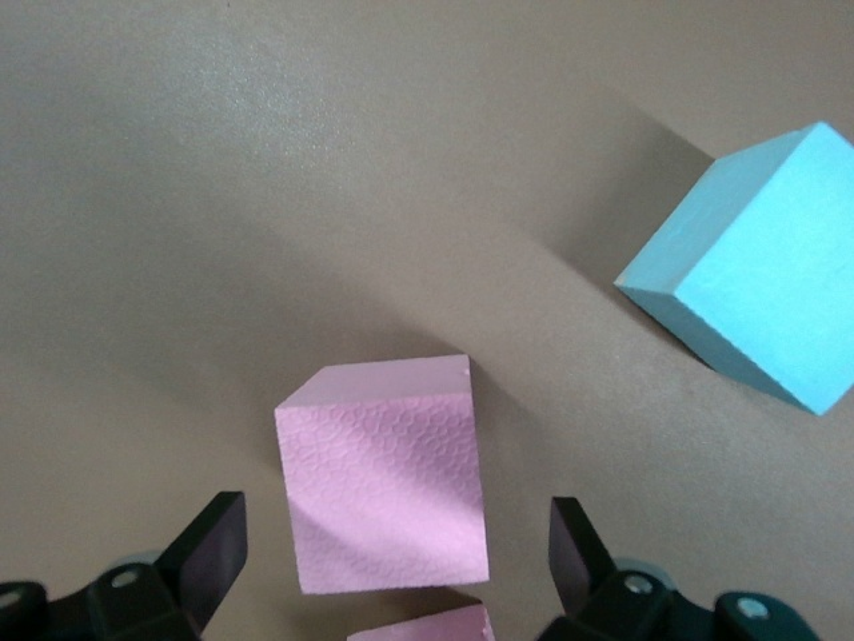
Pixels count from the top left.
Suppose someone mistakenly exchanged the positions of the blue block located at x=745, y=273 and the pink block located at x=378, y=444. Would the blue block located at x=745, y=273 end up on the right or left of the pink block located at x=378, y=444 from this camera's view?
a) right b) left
b) left
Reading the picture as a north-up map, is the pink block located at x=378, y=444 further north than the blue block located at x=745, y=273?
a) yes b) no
b) no
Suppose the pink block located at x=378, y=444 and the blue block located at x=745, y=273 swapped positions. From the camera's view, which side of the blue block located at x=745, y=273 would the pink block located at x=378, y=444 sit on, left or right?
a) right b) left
a) right
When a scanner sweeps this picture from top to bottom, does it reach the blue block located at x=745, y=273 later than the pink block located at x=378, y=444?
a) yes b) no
b) no
